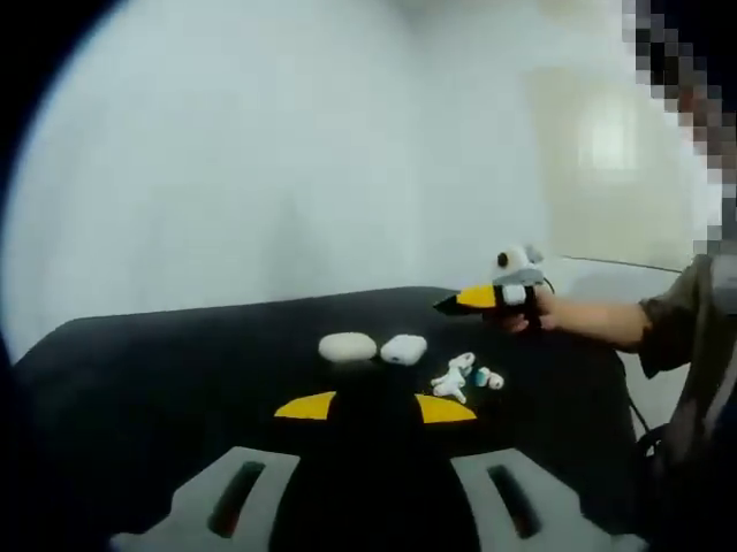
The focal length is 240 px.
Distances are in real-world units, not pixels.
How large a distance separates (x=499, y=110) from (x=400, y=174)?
1.570 feet

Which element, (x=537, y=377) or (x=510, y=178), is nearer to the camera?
(x=537, y=377)

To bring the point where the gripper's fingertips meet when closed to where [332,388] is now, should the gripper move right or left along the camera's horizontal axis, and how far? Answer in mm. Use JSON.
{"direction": "left", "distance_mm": 37}

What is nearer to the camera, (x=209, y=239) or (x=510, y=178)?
(x=209, y=239)

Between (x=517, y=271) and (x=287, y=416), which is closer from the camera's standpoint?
(x=287, y=416)

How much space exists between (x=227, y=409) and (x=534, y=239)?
2.858ft

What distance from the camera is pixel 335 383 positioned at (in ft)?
0.67

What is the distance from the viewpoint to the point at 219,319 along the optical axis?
14.88 inches

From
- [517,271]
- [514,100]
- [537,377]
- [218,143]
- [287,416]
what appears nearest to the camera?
[287,416]

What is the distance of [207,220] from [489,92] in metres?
1.04

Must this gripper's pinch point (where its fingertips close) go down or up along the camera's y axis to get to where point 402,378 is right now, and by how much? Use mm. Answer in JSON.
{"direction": "down", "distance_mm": 41}

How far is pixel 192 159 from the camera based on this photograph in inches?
14.99

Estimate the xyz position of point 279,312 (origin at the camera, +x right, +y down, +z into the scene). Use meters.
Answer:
(-0.197, 0.059, 0.461)

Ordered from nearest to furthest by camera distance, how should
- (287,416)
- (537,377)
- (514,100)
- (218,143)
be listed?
(287,416), (537,377), (218,143), (514,100)

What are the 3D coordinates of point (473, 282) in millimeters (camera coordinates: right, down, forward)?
(355, -2, 850)

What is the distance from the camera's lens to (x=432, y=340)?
0.33m

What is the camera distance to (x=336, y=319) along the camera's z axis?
1.430 feet

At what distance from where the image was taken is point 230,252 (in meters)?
0.50

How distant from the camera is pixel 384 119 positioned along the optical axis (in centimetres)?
74.8

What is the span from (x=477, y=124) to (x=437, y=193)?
336 millimetres

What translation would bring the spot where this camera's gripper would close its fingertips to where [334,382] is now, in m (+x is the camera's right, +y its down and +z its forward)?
(-0.036, 0.041, 0.084)

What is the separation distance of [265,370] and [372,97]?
906 mm

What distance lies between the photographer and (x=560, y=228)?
0.61 metres

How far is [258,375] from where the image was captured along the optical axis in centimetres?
20.4

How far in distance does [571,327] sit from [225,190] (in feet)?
2.42

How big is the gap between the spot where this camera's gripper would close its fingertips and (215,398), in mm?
140

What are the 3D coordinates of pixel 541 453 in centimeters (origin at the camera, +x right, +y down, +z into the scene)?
(10.3, 10.7, 9.7)
